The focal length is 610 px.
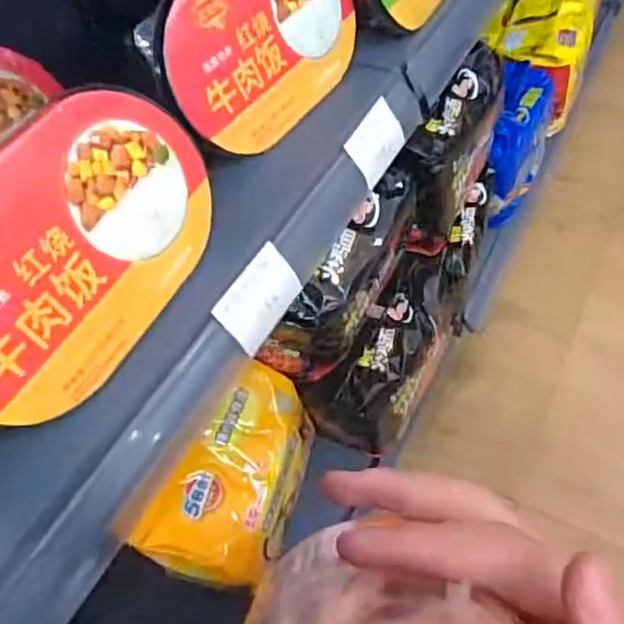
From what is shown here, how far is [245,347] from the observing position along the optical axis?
426 millimetres

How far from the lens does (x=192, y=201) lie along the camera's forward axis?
42.7cm

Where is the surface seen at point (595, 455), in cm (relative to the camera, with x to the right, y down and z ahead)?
(45.9, 23.1, 92.7)

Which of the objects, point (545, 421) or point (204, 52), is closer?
point (204, 52)

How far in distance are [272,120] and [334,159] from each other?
59 mm

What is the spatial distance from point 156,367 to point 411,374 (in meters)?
0.340

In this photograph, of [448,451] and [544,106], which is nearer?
[544,106]

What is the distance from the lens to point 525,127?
83.4 cm

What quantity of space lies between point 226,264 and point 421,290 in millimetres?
312

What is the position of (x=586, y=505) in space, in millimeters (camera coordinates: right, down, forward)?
(435, 306, 912)

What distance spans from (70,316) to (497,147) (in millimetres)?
624

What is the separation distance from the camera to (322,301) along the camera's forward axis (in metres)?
0.543

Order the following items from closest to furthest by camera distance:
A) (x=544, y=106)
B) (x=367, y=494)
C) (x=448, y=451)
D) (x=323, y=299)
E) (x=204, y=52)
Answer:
(x=367, y=494), (x=204, y=52), (x=323, y=299), (x=544, y=106), (x=448, y=451)

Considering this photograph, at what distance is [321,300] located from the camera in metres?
0.543

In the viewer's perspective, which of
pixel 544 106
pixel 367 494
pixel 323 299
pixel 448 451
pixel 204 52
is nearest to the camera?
pixel 367 494

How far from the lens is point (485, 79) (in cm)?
67.1

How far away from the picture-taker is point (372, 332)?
66.6cm

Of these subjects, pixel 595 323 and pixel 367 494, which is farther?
pixel 595 323

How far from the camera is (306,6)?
507 millimetres

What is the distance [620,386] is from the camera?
0.927m

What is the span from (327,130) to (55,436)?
12.05 inches

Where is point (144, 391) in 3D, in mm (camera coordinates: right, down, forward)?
(-99, 48, 390)

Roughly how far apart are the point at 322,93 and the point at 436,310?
10.84 inches
